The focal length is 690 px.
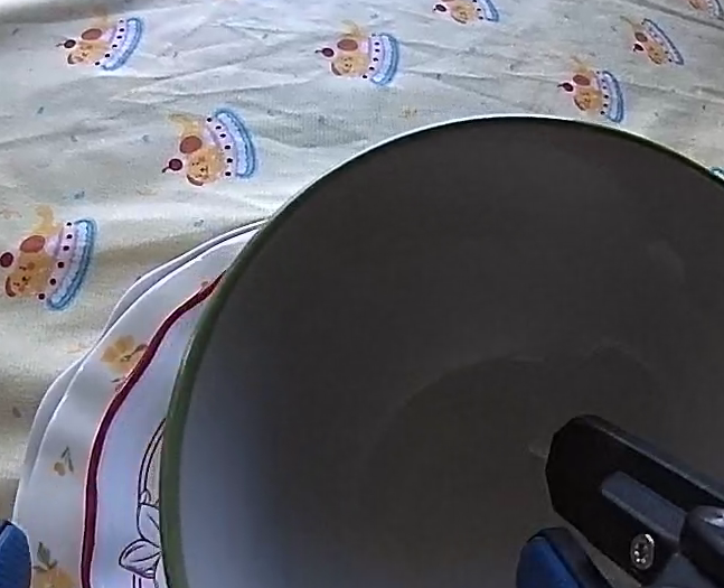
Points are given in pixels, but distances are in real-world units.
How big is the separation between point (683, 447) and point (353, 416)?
0.067m

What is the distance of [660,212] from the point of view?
0.396 feet

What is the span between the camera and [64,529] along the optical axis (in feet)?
0.493

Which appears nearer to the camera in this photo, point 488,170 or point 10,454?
point 488,170

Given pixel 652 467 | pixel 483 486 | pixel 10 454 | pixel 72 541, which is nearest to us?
pixel 652 467

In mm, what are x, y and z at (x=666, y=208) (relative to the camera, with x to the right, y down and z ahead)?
(58, -16, 120)

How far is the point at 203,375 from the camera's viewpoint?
0.092m

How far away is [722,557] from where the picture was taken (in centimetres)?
6.9

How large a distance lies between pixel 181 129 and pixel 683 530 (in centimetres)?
23.7

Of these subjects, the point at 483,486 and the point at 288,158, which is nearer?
the point at 483,486

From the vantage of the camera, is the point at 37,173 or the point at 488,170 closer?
the point at 488,170

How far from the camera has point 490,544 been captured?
4.99 inches

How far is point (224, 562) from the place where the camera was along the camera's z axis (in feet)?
0.284

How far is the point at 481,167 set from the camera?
11.7 cm

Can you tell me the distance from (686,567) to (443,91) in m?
0.257

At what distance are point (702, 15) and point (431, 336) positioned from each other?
0.377 metres

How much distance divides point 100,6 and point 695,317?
0.287 meters

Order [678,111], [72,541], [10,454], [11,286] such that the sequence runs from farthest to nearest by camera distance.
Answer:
1. [678,111]
2. [11,286]
3. [10,454]
4. [72,541]

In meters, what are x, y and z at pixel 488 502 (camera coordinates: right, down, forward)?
(0.025, 0.040, 0.129)

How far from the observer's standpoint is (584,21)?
34.7cm

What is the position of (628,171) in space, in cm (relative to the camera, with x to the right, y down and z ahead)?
(4.9, -2.3, 12.0)

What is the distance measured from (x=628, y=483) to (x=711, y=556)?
0.031 meters

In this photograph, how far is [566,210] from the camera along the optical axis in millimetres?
122
